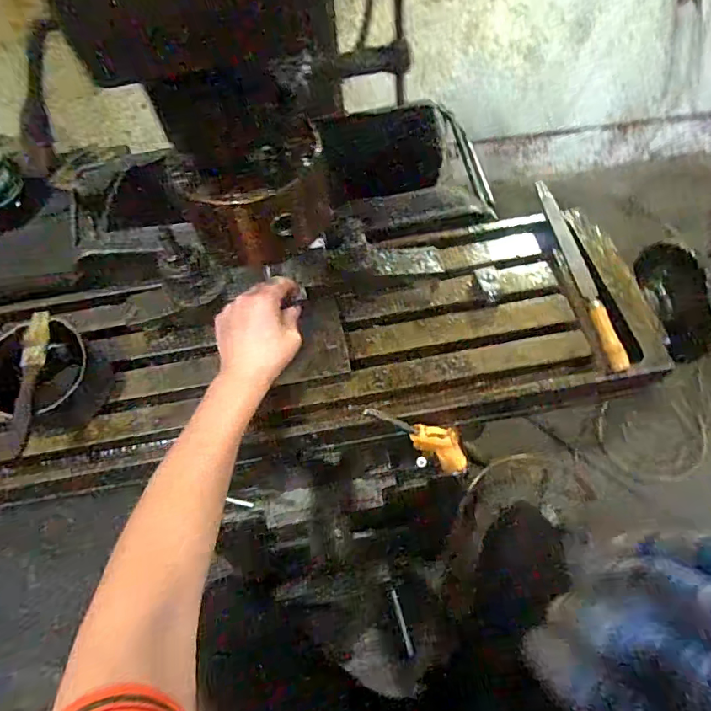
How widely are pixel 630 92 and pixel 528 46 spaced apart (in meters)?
0.466

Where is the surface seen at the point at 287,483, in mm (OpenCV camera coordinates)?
(-86, 163, 618)

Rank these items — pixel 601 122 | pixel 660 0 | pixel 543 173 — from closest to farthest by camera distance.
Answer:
pixel 660 0, pixel 601 122, pixel 543 173

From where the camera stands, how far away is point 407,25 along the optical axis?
1419 millimetres

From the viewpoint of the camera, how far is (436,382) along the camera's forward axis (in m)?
0.518

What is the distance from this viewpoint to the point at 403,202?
600mm

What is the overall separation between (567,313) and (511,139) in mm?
1566

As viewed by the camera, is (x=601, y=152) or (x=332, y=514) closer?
(x=332, y=514)

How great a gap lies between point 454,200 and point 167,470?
0.469 meters

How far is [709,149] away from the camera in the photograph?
1.964 meters

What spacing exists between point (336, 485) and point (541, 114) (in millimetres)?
1664

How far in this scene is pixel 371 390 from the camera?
20.07 inches

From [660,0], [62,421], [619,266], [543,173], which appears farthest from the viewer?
[543,173]

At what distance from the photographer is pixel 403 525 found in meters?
0.632

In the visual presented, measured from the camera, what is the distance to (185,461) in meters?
0.355

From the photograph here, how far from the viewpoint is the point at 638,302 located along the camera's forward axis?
0.551 metres

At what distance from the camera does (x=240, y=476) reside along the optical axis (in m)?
0.606

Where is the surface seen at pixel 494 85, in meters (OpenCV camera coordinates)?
(0.461, -0.898, 1.618)

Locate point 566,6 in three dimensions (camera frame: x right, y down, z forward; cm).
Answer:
(62.1, -102.7, 143.1)

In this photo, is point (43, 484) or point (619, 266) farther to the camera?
point (619, 266)

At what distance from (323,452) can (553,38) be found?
1.555 metres

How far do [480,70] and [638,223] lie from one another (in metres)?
0.833

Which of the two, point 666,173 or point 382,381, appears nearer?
point 382,381
